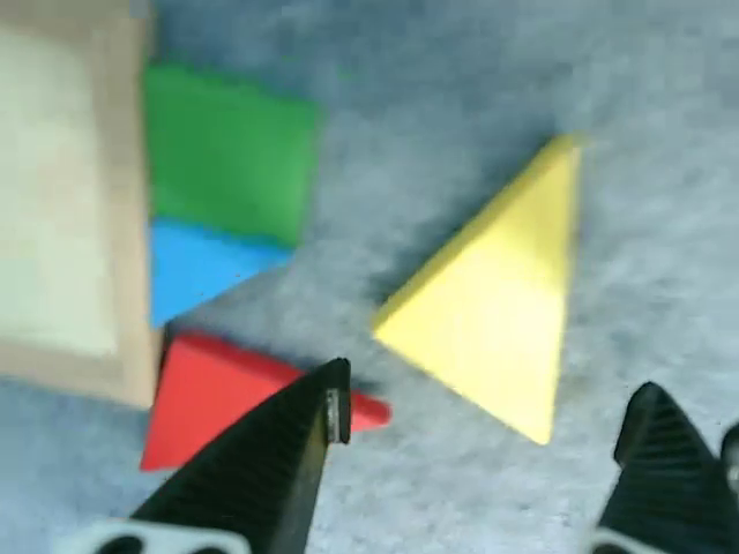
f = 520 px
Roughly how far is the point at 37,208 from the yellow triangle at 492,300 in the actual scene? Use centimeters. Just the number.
11.6
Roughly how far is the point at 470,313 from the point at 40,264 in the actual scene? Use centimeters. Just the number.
11.6
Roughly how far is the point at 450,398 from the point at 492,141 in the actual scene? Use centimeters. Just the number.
8.3
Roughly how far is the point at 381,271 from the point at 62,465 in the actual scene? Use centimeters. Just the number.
15.7
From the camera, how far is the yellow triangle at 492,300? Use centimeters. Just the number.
12.8
